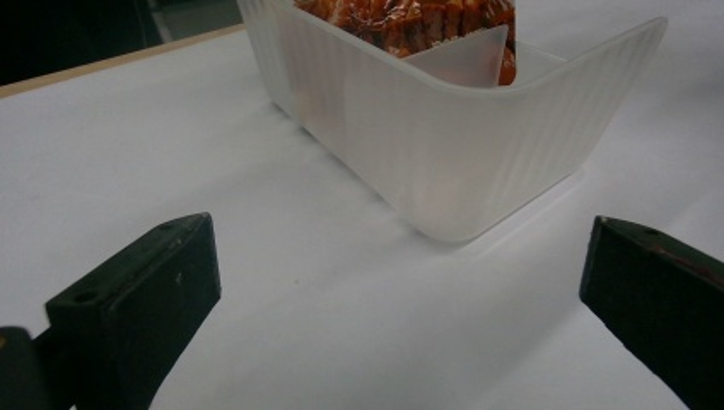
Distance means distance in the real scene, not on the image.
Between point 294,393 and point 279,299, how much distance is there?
0.143 feet

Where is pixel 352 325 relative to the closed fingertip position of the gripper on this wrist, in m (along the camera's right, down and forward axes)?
(-0.014, 0.047, 0.051)

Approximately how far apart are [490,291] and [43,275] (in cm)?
22.4

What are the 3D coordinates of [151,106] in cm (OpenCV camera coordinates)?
(-17.5, -8.2, 30.7)

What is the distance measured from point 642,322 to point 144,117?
0.334 meters

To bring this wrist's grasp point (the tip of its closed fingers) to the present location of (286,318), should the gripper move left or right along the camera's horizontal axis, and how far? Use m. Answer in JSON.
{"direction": "left", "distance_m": 0.044}

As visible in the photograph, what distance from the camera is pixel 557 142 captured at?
0.172 metres

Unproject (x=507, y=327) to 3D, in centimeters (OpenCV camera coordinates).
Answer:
(6.4, 5.4, 16.1)

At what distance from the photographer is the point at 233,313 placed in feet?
0.557

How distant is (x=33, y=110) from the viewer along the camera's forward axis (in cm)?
30.8

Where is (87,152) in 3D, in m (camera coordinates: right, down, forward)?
(-0.195, -0.037, 0.263)

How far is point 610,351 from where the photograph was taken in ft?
0.498

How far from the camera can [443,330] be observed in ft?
0.528

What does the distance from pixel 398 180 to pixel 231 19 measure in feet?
5.413

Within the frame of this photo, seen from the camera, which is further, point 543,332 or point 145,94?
point 145,94

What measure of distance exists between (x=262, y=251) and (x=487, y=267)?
4.55 inches

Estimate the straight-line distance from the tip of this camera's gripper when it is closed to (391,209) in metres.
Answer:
0.101

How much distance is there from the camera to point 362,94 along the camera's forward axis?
173 mm

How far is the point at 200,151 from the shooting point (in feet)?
0.852

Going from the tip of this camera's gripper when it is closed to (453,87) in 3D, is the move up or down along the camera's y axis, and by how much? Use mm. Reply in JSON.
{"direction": "up", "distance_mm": 47}

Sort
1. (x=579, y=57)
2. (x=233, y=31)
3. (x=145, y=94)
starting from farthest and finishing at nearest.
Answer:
(x=233, y=31) > (x=145, y=94) > (x=579, y=57)

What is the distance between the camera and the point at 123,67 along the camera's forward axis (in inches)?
14.35

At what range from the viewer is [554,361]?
0.150 m

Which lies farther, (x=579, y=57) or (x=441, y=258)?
(x=441, y=258)

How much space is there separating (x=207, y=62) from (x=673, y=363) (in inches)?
15.89

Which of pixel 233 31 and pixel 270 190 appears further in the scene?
pixel 233 31

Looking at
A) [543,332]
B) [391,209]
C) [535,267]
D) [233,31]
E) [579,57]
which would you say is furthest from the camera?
[233,31]
